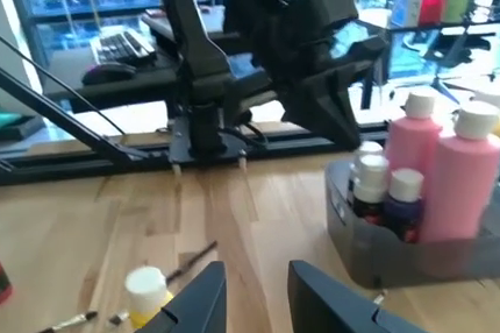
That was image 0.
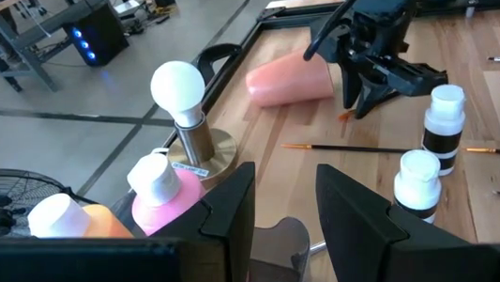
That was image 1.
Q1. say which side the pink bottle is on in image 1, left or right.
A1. left

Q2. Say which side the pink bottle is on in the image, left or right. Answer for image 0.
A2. right

